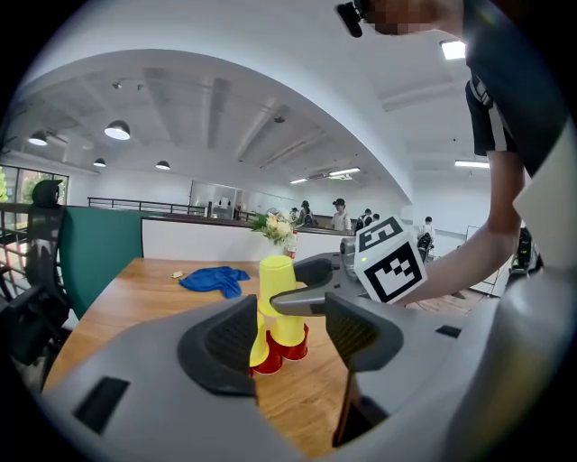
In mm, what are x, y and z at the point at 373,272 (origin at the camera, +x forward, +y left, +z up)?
(114, -81, -41)

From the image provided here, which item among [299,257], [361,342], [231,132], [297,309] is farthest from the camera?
[231,132]

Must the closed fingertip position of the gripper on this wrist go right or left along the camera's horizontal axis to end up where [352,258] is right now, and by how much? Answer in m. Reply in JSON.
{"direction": "right", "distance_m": 0.075}

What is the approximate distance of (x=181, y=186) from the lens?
4268mm

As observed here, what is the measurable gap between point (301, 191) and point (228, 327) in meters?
5.970

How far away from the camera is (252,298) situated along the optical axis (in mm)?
103

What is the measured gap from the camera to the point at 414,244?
9.9 centimetres

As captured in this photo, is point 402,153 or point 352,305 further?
point 402,153

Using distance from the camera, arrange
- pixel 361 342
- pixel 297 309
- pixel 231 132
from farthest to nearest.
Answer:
pixel 231 132
pixel 297 309
pixel 361 342

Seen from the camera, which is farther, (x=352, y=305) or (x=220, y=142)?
(x=220, y=142)

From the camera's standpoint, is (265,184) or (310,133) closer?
(310,133)

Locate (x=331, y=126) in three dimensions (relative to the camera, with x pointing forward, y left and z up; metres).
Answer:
(1.261, -0.474, 1.148)

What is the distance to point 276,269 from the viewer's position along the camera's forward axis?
0.184 m

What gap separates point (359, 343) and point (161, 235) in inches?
33.53

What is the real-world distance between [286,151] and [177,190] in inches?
169.96

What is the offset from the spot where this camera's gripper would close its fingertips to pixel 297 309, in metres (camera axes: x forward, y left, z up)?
(0.047, -0.004, -0.046)

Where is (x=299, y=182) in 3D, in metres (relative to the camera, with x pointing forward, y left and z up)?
(5.762, -0.490, 2.078)

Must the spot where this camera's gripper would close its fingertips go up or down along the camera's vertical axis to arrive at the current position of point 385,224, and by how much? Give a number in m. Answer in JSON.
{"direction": "up", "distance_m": 0.060}

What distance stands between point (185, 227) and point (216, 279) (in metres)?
0.345

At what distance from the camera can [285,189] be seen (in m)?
5.758

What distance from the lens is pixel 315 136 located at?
322.3 cm

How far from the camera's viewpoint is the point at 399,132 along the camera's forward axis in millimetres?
2175

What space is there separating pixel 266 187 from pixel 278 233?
552.4cm

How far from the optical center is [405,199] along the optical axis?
3.193 meters

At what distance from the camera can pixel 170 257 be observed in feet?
1.929

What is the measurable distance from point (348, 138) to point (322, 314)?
188.1cm

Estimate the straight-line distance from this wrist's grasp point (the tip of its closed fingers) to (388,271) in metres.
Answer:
0.088
